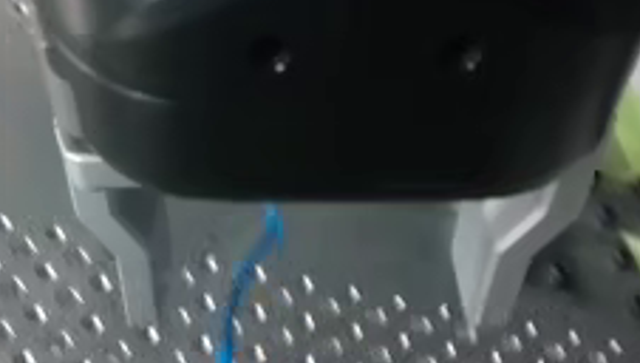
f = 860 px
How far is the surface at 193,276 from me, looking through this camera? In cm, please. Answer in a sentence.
The surface at 193,276 appears at a camera distance of 32.7 cm.
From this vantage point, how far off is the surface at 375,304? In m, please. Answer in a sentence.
The surface at 375,304 is at a depth of 0.349 m.
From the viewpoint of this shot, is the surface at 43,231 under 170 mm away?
no
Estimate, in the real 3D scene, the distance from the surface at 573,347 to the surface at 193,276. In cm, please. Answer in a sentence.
Measured point to point, the surface at 573,347 and the surface at 193,276 are 16.5 cm apart.
